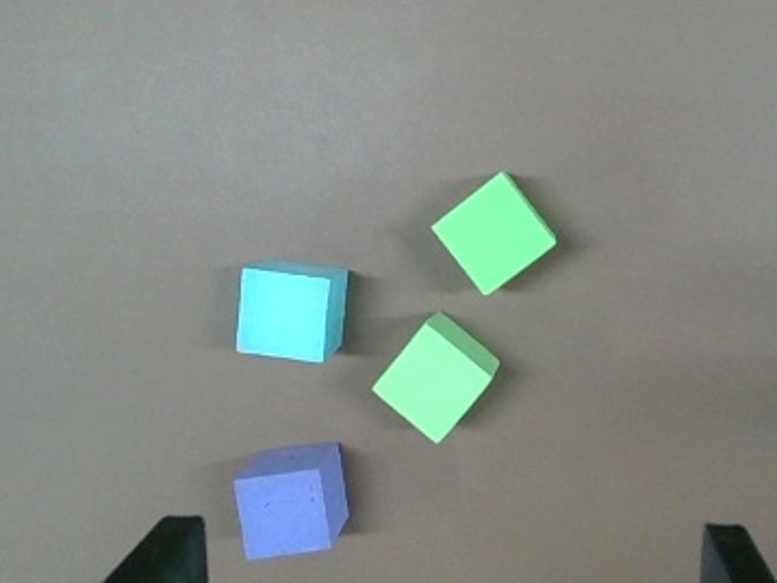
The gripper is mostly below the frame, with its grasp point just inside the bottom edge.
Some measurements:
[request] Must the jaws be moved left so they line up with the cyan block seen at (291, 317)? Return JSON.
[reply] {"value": true}
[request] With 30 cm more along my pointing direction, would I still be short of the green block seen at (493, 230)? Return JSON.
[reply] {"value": true}
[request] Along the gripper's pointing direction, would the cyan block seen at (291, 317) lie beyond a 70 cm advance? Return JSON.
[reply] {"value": false}
